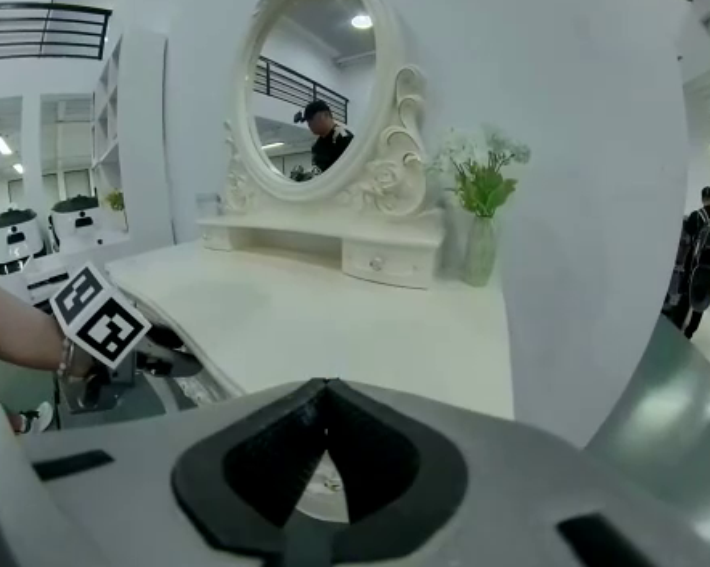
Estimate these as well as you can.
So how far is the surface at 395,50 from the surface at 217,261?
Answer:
around 0.650 m
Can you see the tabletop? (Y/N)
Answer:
Y
